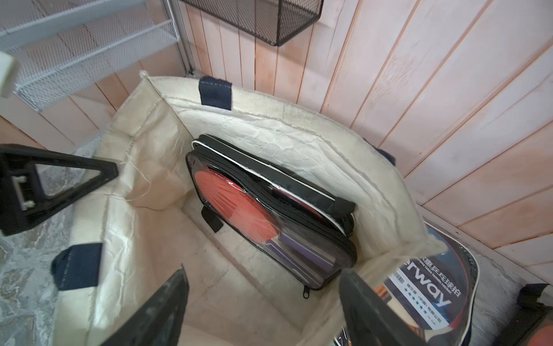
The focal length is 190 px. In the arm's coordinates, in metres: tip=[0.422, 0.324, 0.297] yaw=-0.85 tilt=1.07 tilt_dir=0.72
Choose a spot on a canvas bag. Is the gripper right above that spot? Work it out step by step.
Canvas bag: at (144, 167)
Where the gripper would land: (268, 305)
Gap right in the image ≈ -0.158 m
Gap up in the image ≈ 0.129 m
Image right, in the arm's axes = (cos(yaw), sin(yaw)) = (cos(-0.85), sin(-0.85)) = (0.660, -0.751)
Image up, in the arm's axes = (-sin(yaw), cos(yaw)) = (0.751, 0.660)
Move = gap right × image right + gap up × image up = -0.158 × (0.660, -0.751) + 0.129 × (0.751, 0.660) = (-0.007, 0.204) m
Goal = tip + move = (0.422, 0.324) + (-0.007, 0.204) = (0.415, 0.528) m
Length of the move = √((-0.007)² + 0.204²) = 0.204 m
Lined up (within 0.02 m)? 0.204 ≥ 0.02, so no
